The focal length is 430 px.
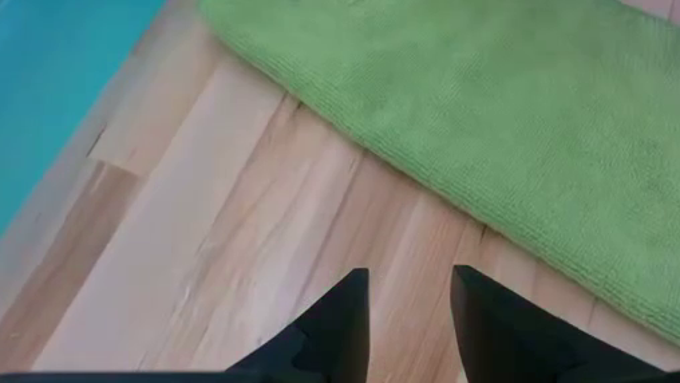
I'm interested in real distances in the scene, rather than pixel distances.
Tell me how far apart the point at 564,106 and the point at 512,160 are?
4.4 centimetres

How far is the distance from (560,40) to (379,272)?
16.6 cm

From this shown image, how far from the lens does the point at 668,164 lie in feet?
0.667

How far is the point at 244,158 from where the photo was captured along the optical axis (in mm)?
231

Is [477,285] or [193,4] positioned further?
[193,4]

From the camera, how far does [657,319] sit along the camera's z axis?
176 millimetres

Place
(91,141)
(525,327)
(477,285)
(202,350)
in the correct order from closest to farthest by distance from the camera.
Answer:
(525,327), (477,285), (202,350), (91,141)

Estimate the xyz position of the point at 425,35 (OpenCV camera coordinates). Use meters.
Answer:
(0.049, -0.090, 0.251)

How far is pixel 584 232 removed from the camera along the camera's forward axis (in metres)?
0.194

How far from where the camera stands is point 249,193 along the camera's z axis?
22.2 centimetres

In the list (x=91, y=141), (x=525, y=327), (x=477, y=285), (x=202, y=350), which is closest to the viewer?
(x=525, y=327)

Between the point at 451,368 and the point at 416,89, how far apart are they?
0.144 m

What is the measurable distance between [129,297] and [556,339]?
0.641ft

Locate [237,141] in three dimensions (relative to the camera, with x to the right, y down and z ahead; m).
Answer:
(-0.054, -0.026, 0.236)

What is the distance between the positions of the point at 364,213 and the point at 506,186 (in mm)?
70

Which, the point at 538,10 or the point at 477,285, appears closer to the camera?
the point at 477,285

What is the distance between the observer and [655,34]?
0.233m

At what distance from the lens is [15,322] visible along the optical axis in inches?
8.13

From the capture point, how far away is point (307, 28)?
0.257 m

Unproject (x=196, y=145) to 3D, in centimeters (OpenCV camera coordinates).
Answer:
(-7.6, -2.4, 23.7)

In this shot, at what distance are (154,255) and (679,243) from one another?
0.810 feet

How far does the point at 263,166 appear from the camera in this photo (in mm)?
228
